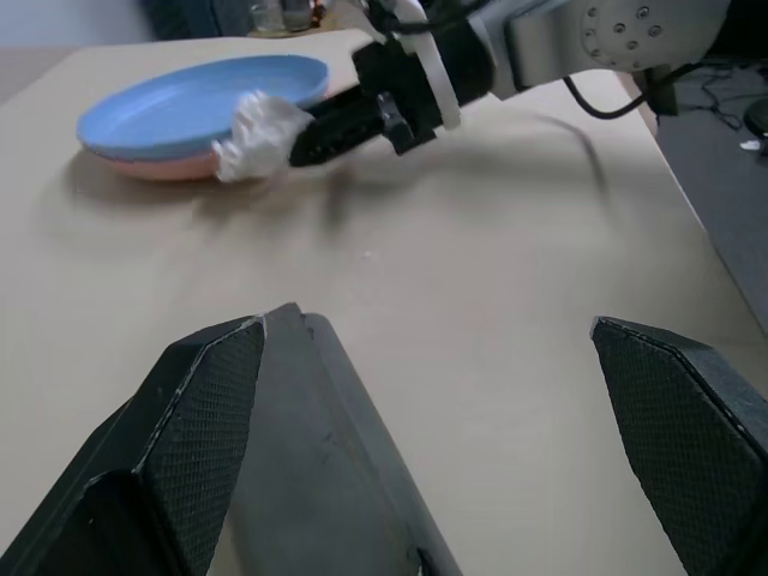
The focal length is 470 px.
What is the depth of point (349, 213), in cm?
30.3
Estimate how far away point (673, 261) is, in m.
0.25
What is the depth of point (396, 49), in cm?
27.5
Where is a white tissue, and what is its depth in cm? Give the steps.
Position in the image: (268, 123)
Edge pixels: (234, 181), (281, 98)
Apparent size = sqrt((281 - 234)^2 + (181 - 98)^2) = 95 px
True size ≈ 5.9 cm
Depth = focal length * true size / apparent size = 470 * 5.9 / 95 = 29.2 cm
